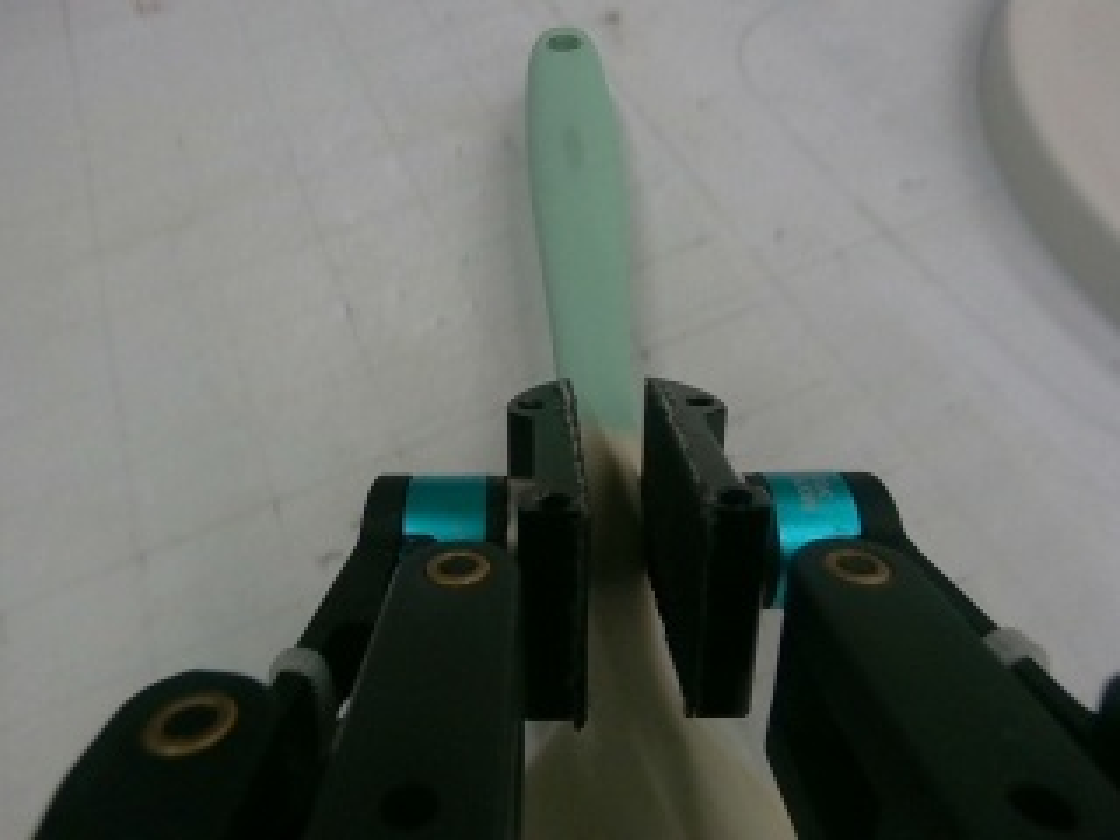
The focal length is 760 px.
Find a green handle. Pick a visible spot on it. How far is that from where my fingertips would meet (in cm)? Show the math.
Where the fingertips would meet: pixel (591, 463), depth ≈ 11.2 cm
Green handle: pixel (579, 204), depth ≈ 15.3 cm
Forward = object depth - fingertip depth = 15.3 - 11.2 = 4.1 cm
Right of the fingertips ≈ 0.1 cm
Down from the fingertips ≈ -5.0 cm
Distance = √(forward² + right² + down²) = √(4.1² + 0.1² + (-5.0)²) = 6.5 cm
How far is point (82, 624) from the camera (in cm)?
12.3
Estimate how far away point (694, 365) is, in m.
0.137
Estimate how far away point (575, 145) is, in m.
0.161
